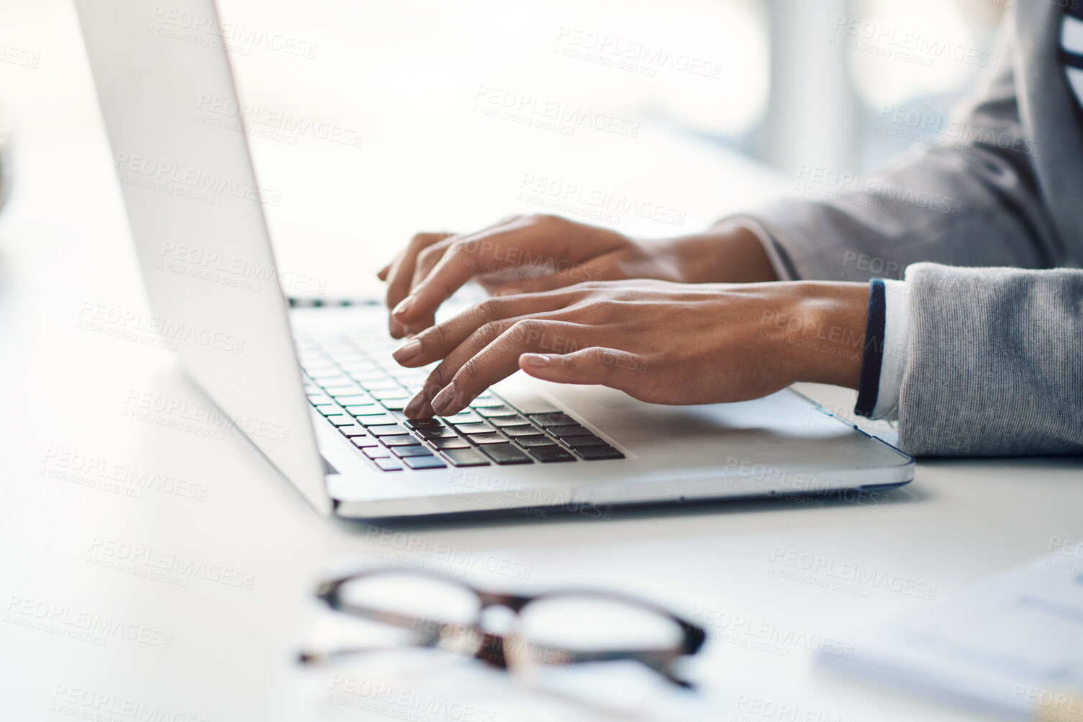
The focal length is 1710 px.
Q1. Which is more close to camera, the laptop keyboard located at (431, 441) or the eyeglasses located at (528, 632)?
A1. eyeglasses

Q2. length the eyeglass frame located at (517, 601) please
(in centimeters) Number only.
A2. 13.2

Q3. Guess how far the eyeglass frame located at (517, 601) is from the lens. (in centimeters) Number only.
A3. 59.2

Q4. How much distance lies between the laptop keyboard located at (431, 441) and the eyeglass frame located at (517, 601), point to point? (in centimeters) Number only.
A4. 13.7

